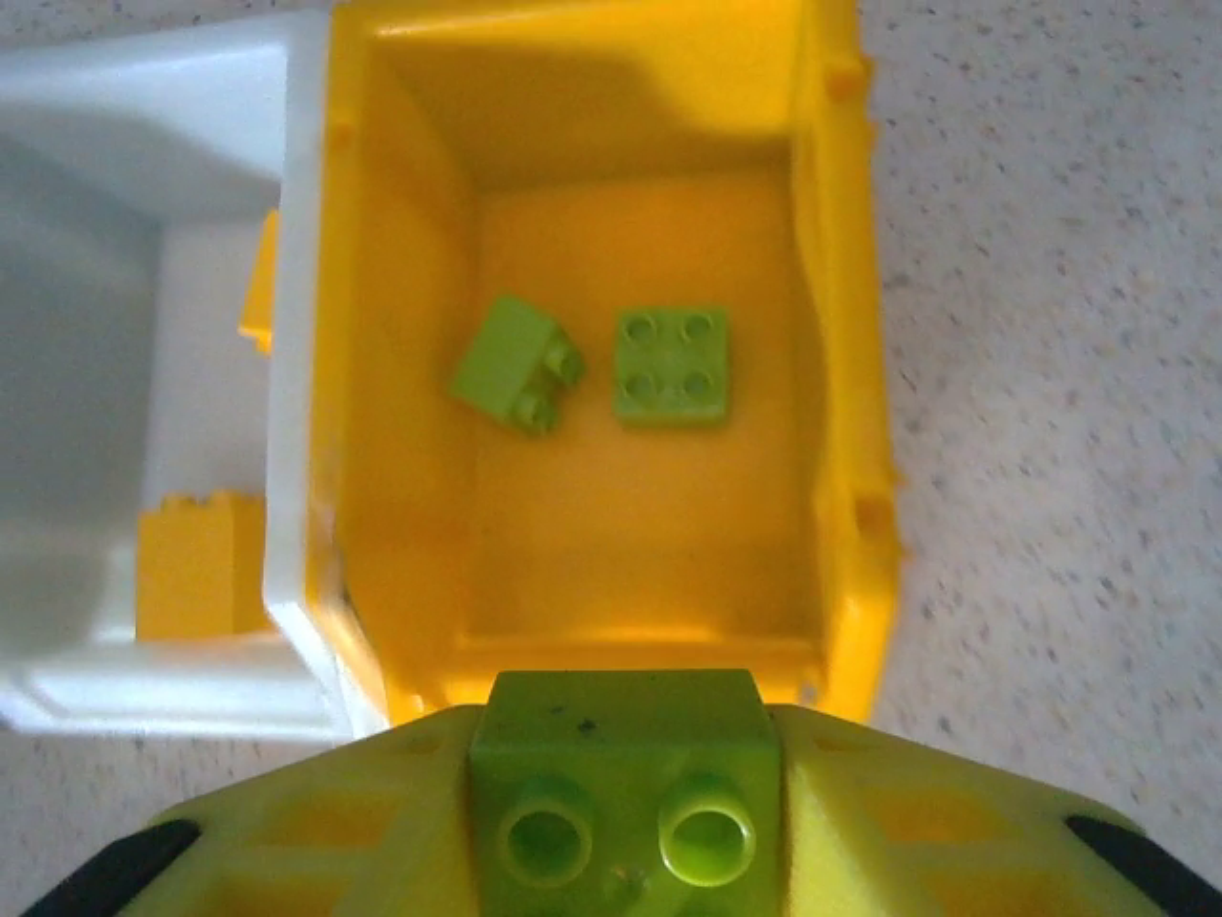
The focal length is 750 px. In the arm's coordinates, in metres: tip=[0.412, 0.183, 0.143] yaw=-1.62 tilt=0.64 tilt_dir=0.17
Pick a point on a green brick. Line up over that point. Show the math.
Green brick: at (625, 788)
Where the gripper would land: (624, 743)
Error right in the picture ≈ 0.003 m
Error up in the picture ≈ -0.001 m
Picture right, in the arm's axes = (cos(yaw), sin(yaw)) = (cos(-1.62), sin(-1.62)) = (-0.049, -0.999)
Picture up, in the arm's axes = (-sin(yaw), cos(yaw)) = (0.999, -0.049)
Move = error right × picture right + error up × picture up = 0.003 × (-0.049, -0.999) + (-0.001) × (0.999, -0.049) = (-0.001, -0.003) m
Goal = tip + move = (0.412, 0.183) + (-0.001, -0.003) = (0.411, 0.180) m
Distance to move = √((-0.001)² + (-0.003)²) = 0.003 m
Lined up before moving (within 0.02 m)? 0.003 < 0.02, so yes
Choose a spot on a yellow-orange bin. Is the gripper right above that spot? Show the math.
Yellow-orange bin: at (592, 161)
Where the gripper would land: (624, 743)
Error right in the picture ≈ -0.025 m
Error up in the picture ≈ 0.147 m
Picture right, in the arm's axes = (cos(yaw), sin(yaw)) = (cos(-1.62), sin(-1.62)) = (-0.049, -0.999)
Picture up, in the arm's axes = (-sin(yaw), cos(yaw)) = (0.999, -0.049)
Move = error right × picture right + error up × picture up = -0.025 × (-0.049, -0.999) + 0.147 × (0.999, -0.049) = (0.148, 0.018) m
Goal = tip + move = (0.412, 0.183) + (0.148, 0.018) = (0.560, 0.201) m
Distance to move = √(0.148² + 0.018²) = 0.149 m
Lined up (within 0.02 m)? 0.149 ≥ 0.02, so no
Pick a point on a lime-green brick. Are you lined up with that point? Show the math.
Lime-green brick: at (520, 362)
Where the gripper would land: (624, 743)
Error right in the picture ≈ -0.042 m
Error up in the picture ≈ 0.080 m
Picture right, in the arm's axes = (cos(yaw), sin(yaw)) = (cos(-1.62), sin(-1.62)) = (-0.049, -0.999)
Picture up, in the arm's axes = (-sin(yaw), cos(yaw)) = (0.999, -0.049)
Move = error right × picture right + error up × picture up = -0.042 × (-0.049, -0.999) + 0.080 × (0.999, -0.049) = (0.082, 0.038) m
Goal = tip + move = (0.412, 0.183) + (0.082, 0.038) = (0.494, 0.221) m
Distance to move = √(0.082² + 0.038²) = 0.090 m
Lined up (within 0.02 m)? 0.090 ≥ 0.02, so no
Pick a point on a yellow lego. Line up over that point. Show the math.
Yellow lego: at (201, 545)
Where the gripper would land: (624, 743)
Error right in the picture ≈ -0.138 m
Error up in the picture ≈ 0.032 m
Picture right, in the arm's axes = (cos(yaw), sin(yaw)) = (cos(-1.62), sin(-1.62)) = (-0.049, -0.999)
Picture up, in the arm's axes = (-sin(yaw), cos(yaw)) = (0.999, -0.049)
Move = error right × picture right + error up × picture up = -0.138 × (-0.049, -0.999) + 0.032 × (0.999, -0.049) = (0.039, 0.136) m
Goal = tip + move = (0.412, 0.183) + (0.039, 0.136) = (0.451, 0.319) m
Distance to move = √(0.039² + 0.136²) = 0.141 m
Lined up before moving (within 0.02 m)? 0.141 ≥ 0.02, so no
